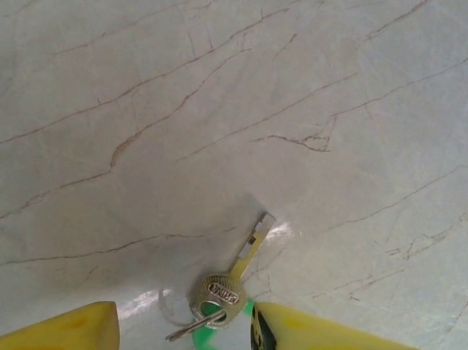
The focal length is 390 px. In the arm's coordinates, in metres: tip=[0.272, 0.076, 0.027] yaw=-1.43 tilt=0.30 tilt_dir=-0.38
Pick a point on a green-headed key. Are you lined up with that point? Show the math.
Green-headed key: pixel (225, 290)
Going straight down, the gripper lands at: (175, 290)
Offset right in the image ≈ 0.013 m
Offset up in the image ≈ 0.001 m
Image right, in the arm's axes = (cos(yaw), sin(yaw)) = (cos(-1.43), sin(-1.43)) = (0.140, -0.990)
Image up, in the arm's axes = (-sin(yaw), cos(yaw)) = (0.990, 0.140)
Move = offset right * image right + offset up * image up = 0.013 * (0.140, -0.990) + 0.001 * (0.990, 0.140) = (0.003, -0.013) m
New position = tip + move = (0.272, 0.076) + (0.003, -0.013) = (0.275, 0.063) m
Distance to move = sqrt(0.003^2 + (-0.013)^2) = 0.013 m
Lined up (within 0.02 m)? 0.013 < 0.02, so yes
